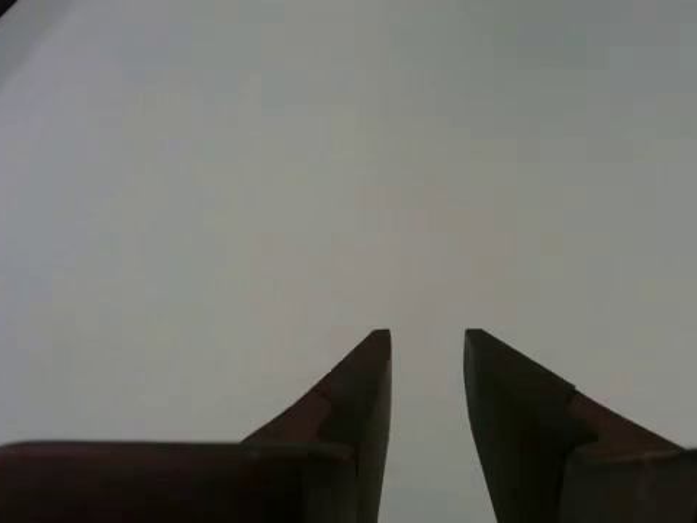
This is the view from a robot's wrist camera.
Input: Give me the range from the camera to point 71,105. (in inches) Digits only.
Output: 10.7
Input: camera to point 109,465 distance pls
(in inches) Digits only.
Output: 1.4
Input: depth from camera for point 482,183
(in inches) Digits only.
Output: 10.3
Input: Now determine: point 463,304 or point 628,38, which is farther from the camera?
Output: point 628,38
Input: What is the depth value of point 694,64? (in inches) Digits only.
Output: 12.0
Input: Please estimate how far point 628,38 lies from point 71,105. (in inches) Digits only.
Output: 13.9
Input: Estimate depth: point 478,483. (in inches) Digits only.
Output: 8.1
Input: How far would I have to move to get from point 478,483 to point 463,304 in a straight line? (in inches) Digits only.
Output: 3.3
